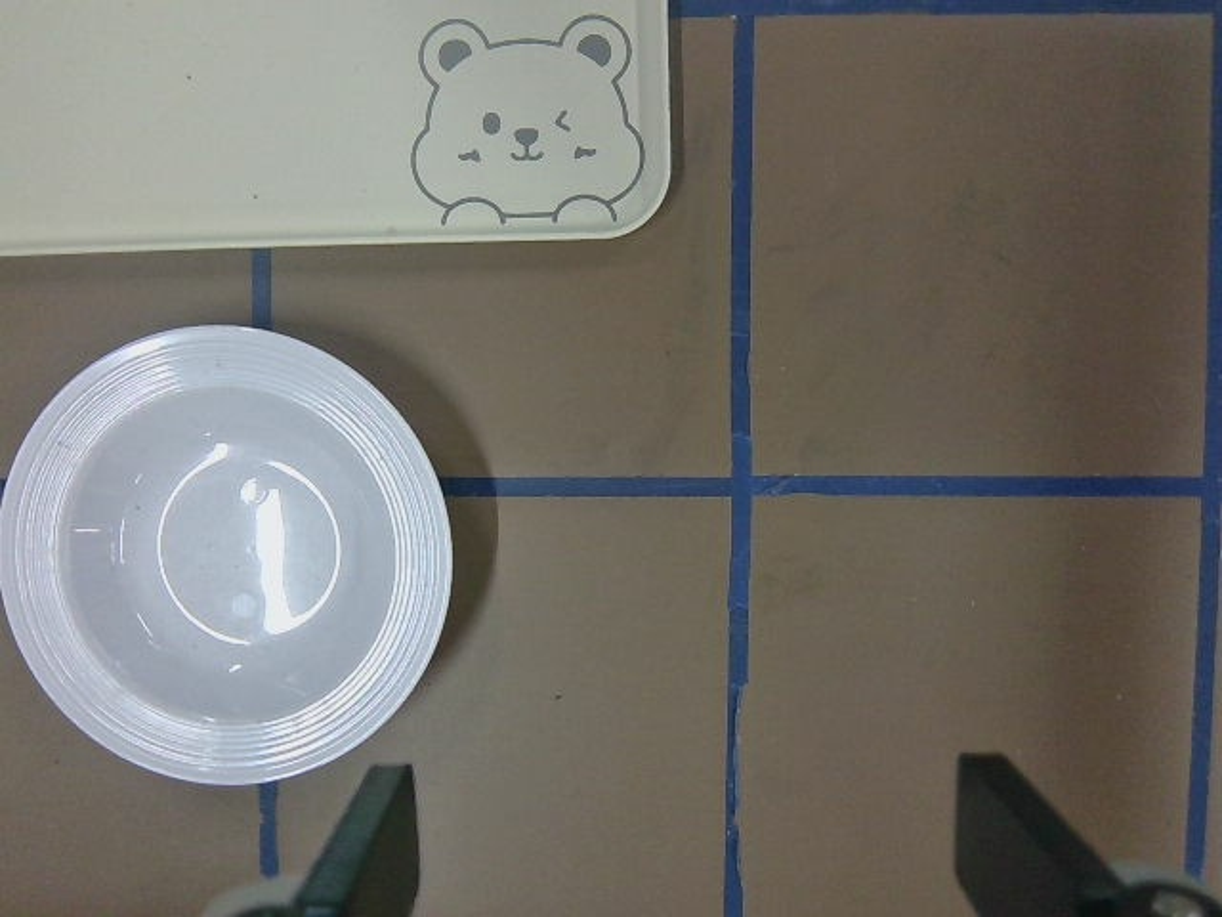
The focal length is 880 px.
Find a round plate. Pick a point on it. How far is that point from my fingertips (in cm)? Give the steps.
Where the fingertips would meet: at (682, 784), depth ≈ 16.0 cm
Round plate: at (226, 530), depth ≈ 44.7 cm
Ahead = object depth - fingertip depth = 44.7 - 16.0 = 28.7 cm
Right of the fingertips ≈ -21.2 cm
Down from the fingertips ≈ -2.1 cm
Straight-line distance = sqrt(ahead^2 + right^2 + down^2) = sqrt(28.7^2 + (-21.2)^2 + (-2.1)^2) = 35.7 cm
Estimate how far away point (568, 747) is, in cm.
45.8
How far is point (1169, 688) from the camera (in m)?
0.450
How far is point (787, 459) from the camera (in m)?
0.447
